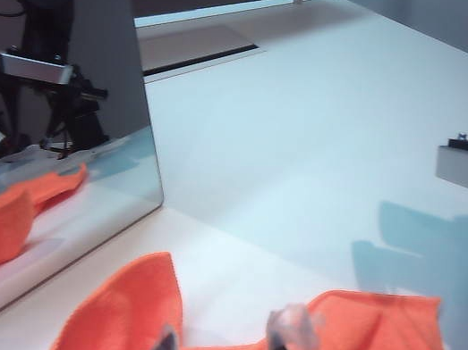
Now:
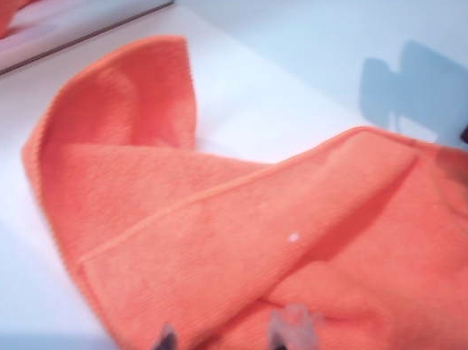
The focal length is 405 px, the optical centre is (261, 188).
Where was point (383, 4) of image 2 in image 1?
[332, 173]
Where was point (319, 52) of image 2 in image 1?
[283, 225]
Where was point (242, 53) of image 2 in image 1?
[218, 239]
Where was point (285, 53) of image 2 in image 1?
[254, 232]
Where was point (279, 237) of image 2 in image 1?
out of view
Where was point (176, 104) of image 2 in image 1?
[164, 304]
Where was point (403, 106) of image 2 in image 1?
[363, 262]
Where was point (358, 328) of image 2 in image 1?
out of view
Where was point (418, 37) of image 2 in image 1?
[366, 196]
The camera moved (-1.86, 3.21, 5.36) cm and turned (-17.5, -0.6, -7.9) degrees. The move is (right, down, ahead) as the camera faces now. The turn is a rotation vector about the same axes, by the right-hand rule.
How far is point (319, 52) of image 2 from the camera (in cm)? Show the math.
Match in image 1: (283, 225)
Lens distortion: small
Without the rotation = (283, 225) rotated by (17.5, 0.6, 7.9) degrees = (291, 103)
Shift in y = 103 − 52 = 51 px
Pixels from centre = 103 − 188 = -85 px
Depth = (focal length × move down − pixels from centre × move ahead) ÷ shift = (405 × 3.21 − (-85) × 5.36) ÷ 51 = (1300.05 − (-455.6)) ÷ 51 = 1755.65 ÷ 51 = 34.4 cm
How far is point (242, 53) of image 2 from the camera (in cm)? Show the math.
Match in image 1: (218, 239)
Lens distortion: small
Without the rotation = (218, 239) rotated by (17.5, 0.6, 7.9) degrees = (224, 108)
Shift in y = 108 − 53 = 55 px
Pixels from centre = 108 − 188 = -80 px
Depth = (focal length × move down − pixels from centre × move ahead) ÷ shift = (405 × 3.21 − (-80) × 5.36) ÷ 55 = (1300.05 − (-428.8)) ÷ 55 = 1728.85 ÷ 55 = 31.4 cm
